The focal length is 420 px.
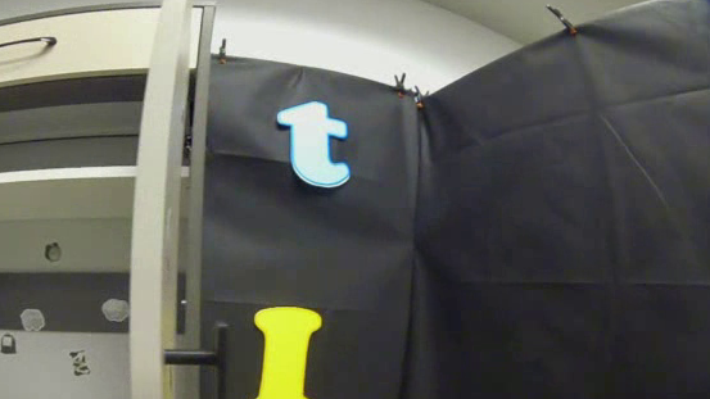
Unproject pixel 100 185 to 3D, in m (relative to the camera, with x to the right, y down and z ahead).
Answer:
(-0.286, -0.034, 0.414)

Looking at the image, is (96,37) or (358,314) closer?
(96,37)

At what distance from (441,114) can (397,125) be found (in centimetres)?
14.4

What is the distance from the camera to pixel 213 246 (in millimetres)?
888

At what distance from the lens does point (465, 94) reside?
3.570ft

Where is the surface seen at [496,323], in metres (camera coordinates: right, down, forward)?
(0.317, 0.276, 0.822)

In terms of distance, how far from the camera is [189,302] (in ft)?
1.251

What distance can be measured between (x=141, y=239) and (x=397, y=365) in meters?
0.993

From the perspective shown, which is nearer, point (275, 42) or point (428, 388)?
point (428, 388)

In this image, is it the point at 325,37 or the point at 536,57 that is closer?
the point at 536,57

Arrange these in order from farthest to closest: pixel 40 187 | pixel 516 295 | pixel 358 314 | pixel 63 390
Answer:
pixel 358 314 → pixel 516 295 → pixel 63 390 → pixel 40 187

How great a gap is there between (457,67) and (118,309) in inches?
58.38

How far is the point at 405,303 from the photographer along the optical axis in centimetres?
107.4

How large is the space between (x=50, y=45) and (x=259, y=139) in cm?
63.2

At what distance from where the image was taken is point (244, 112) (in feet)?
3.379

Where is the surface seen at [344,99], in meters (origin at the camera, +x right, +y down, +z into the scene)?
(-0.015, -0.339, 1.203)

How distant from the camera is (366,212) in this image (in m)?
1.094

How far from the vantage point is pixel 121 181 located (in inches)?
16.08

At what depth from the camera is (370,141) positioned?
3.866ft

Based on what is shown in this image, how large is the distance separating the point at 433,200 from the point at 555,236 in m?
0.415

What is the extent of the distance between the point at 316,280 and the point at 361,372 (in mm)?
298

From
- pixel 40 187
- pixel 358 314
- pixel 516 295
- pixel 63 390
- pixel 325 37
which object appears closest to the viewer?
pixel 40 187

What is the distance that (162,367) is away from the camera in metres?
0.159
